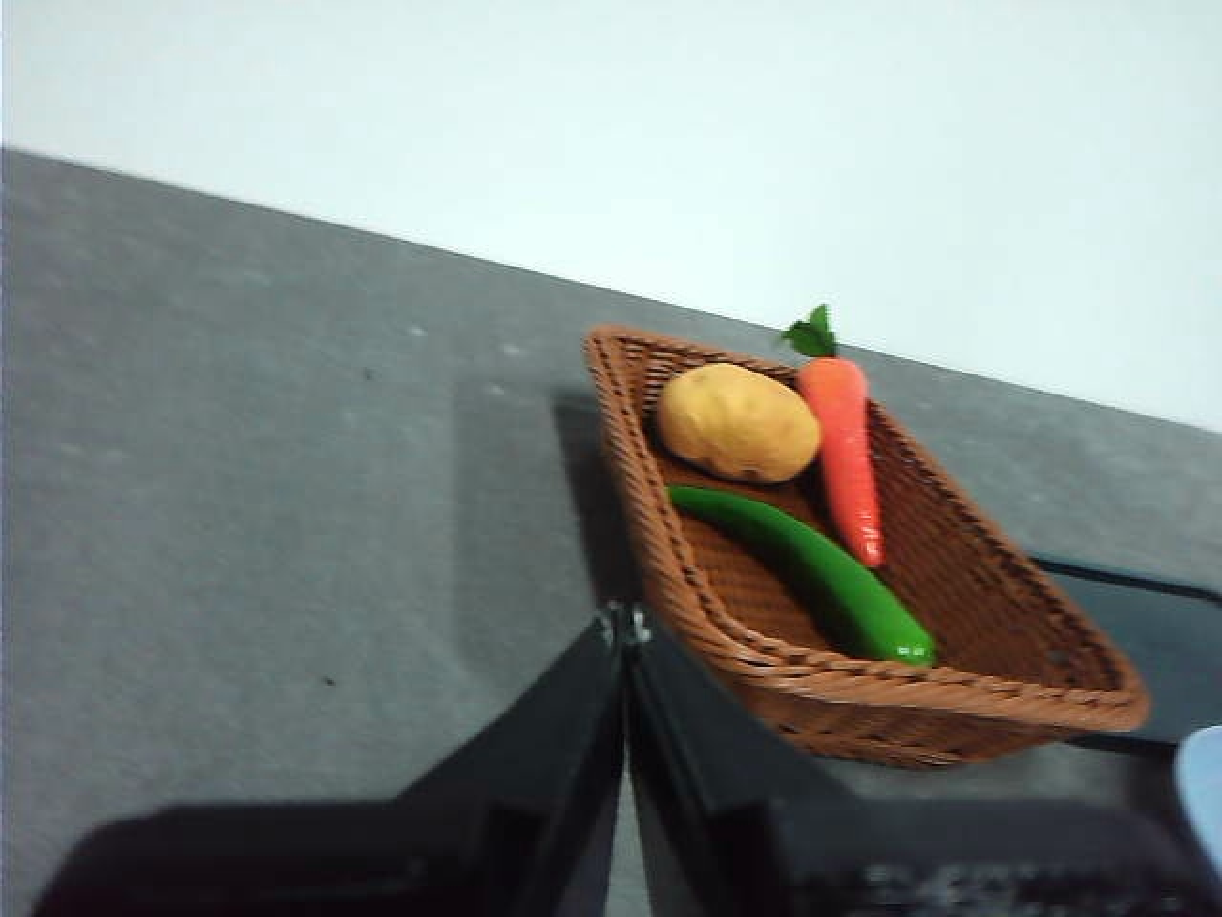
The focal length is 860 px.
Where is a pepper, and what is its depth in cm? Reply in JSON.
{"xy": [863, 616], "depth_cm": 35.8}
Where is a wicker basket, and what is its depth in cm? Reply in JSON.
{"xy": [965, 707], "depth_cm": 28.7}
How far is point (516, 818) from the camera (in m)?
0.064
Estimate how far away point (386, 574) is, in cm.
34.6
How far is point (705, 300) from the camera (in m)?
0.807
